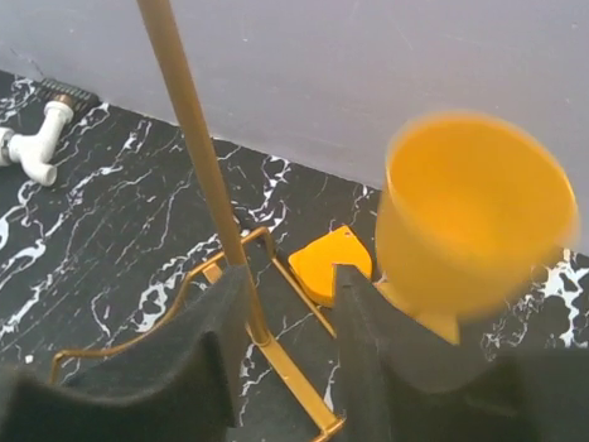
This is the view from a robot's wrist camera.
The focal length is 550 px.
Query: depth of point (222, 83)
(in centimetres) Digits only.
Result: 48.2
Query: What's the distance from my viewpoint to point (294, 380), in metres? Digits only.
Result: 0.381
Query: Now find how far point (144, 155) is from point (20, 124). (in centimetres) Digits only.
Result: 15.5
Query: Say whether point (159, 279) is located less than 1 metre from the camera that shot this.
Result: Yes.
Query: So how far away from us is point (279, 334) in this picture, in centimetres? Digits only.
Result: 41.3
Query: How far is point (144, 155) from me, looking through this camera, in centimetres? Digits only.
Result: 53.3
